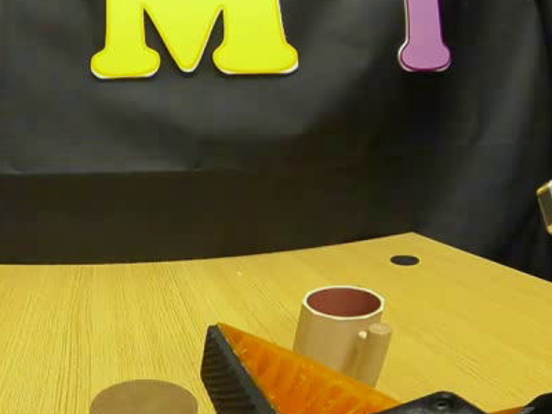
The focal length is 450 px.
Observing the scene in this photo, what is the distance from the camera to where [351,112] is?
2.544ft

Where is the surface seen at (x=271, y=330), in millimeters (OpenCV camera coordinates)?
(4, 165, 514)

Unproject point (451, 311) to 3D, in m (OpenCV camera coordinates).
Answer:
(0.254, 0.159, 0.560)

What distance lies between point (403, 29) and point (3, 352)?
864 mm

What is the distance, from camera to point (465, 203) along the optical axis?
3.168ft

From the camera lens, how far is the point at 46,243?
63.8 cm

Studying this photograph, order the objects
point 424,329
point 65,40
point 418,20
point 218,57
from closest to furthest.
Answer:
point 424,329 → point 65,40 → point 218,57 → point 418,20

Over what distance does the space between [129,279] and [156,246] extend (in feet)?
0.32

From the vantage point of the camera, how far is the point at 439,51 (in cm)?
81.2

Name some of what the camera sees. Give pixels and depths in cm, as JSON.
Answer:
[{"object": "cup", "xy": [341, 331], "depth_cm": 35.9}, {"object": "coaster", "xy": [145, 409], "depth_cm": 33.8}]

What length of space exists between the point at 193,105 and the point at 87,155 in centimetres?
19.1

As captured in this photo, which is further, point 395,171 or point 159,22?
point 395,171

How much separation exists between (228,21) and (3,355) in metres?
0.63

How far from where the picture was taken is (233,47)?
0.67 metres

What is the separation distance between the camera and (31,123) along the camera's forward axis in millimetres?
582

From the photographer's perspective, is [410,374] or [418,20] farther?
[418,20]

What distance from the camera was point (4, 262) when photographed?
2.036ft

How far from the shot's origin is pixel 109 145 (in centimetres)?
63.5
